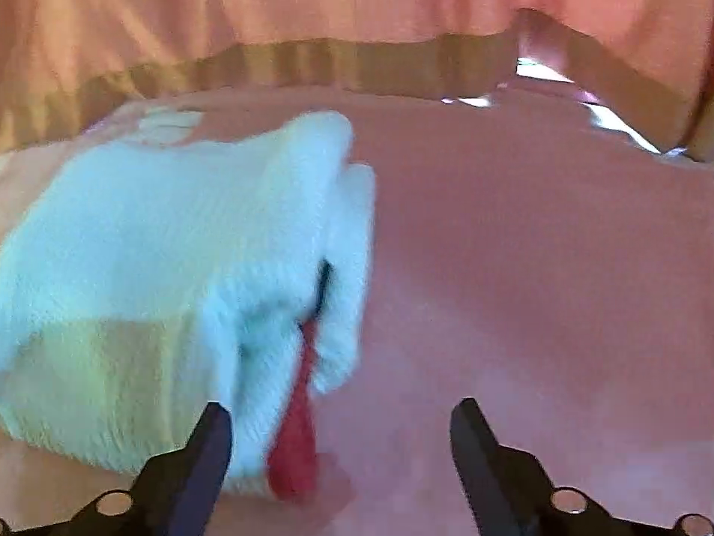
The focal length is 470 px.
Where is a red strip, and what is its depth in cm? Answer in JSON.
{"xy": [299, 431], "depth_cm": 18.3}
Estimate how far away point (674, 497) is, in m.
0.171
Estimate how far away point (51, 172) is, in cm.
43.0
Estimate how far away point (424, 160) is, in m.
0.378
